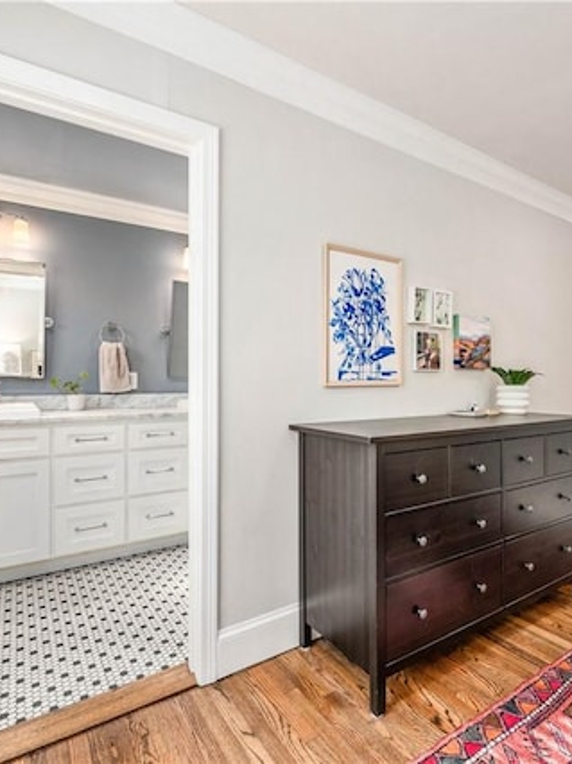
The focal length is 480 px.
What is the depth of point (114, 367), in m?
3.50
